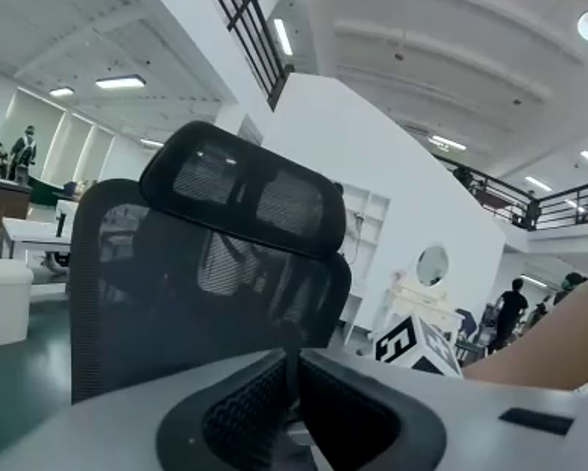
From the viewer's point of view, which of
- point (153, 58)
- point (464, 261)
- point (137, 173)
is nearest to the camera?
point (153, 58)

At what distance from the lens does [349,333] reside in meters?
2.509

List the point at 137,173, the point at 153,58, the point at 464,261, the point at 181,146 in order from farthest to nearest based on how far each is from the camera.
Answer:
the point at 137,173 → the point at 464,261 → the point at 153,58 → the point at 181,146

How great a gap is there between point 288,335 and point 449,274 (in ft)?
10.221

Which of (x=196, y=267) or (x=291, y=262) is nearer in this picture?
(x=196, y=267)

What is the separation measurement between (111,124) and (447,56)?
829.0cm

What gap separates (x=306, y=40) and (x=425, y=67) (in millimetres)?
3128

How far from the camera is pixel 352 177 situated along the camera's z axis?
301.6cm

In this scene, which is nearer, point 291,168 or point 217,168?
point 217,168

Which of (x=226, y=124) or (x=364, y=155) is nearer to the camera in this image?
(x=226, y=124)

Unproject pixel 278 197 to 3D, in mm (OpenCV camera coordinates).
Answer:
(-29, -70, 417)

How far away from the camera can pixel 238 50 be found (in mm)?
2052

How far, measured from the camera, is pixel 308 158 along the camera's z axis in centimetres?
316.3

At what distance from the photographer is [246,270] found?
16.18 inches

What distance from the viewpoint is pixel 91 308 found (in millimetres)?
264

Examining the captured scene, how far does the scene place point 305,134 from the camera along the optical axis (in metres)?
3.216

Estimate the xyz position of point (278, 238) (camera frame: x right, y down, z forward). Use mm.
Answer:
(-30, 6, 426)

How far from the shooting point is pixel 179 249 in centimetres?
35.2

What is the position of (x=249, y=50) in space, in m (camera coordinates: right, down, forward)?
(-0.568, -2.427, 2.504)

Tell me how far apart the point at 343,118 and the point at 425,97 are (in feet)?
14.794

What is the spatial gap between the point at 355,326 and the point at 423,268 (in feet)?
3.867

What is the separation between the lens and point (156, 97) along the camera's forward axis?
3.199m

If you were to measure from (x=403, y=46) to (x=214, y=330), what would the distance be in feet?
21.783
